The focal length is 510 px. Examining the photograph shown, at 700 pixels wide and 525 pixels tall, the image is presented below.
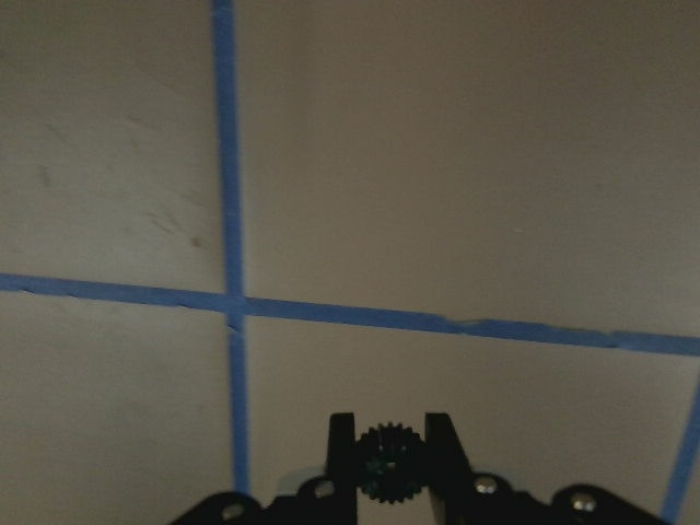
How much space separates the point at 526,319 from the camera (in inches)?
9.97

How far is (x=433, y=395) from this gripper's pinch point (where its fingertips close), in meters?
0.116

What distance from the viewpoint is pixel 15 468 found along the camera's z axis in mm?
314

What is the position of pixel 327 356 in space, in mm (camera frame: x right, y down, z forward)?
(-13, 50, 270)

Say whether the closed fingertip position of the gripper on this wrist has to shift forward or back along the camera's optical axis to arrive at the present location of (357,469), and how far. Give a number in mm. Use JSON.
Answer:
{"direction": "back", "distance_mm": 34}

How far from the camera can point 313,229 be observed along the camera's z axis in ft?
0.817

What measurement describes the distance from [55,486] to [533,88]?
1.159ft

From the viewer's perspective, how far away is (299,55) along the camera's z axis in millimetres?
225

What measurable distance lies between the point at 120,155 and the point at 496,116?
178mm

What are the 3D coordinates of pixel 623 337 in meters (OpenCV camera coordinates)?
(0.134, 0.037, 0.251)

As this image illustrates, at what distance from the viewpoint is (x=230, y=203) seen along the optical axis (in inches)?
9.79

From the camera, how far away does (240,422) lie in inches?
11.32

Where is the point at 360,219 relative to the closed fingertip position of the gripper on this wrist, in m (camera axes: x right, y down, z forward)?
(-0.008, -0.079, 0.085)

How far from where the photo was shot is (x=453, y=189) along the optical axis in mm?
237

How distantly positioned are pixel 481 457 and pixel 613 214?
0.479ft

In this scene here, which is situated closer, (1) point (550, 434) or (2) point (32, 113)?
(2) point (32, 113)

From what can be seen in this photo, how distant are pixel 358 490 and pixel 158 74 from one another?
203 mm

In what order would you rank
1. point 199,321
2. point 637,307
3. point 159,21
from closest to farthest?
point 159,21, point 637,307, point 199,321

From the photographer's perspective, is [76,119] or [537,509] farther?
[76,119]

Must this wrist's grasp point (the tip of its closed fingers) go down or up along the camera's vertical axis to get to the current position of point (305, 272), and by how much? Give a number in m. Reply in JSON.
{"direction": "up", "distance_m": 0.052}

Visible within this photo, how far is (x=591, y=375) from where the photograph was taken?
0.259 metres

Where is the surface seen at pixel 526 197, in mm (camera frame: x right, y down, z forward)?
(81, -30, 235)

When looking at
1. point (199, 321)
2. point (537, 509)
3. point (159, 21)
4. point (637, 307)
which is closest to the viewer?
point (537, 509)

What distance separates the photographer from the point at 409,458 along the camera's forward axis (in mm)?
143

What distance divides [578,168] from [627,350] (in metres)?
0.096

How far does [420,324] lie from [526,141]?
0.101 m
